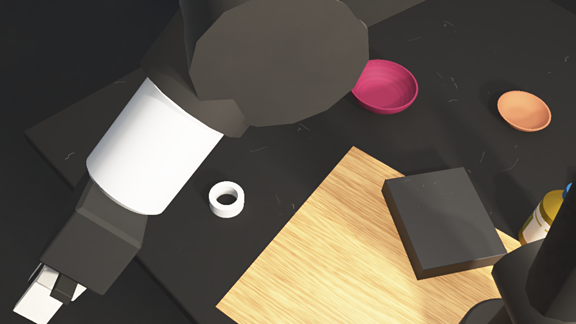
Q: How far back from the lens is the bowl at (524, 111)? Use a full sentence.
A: From the lens, the bowl at (524, 111) is about 987 mm away.
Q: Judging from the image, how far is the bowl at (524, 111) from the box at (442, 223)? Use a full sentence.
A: The bowl at (524, 111) and the box at (442, 223) are 303 mm apart.
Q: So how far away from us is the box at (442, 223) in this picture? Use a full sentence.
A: The box at (442, 223) has a depth from the camera of 810 mm.
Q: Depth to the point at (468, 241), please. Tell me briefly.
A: The point at (468, 241) is at a depth of 795 mm.
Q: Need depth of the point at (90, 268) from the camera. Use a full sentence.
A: From the viewpoint of this photo, the point at (90, 268) is 329 mm away.
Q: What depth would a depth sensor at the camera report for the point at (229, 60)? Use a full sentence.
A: The picture puts the point at (229, 60) at a depth of 302 mm.
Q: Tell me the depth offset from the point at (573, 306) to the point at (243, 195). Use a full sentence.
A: Subtracting the depth of the point at (573, 306) from that of the point at (243, 195) gives 301 mm.
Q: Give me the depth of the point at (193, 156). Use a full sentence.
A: The z-distance from the camera to the point at (193, 156) is 348 mm.
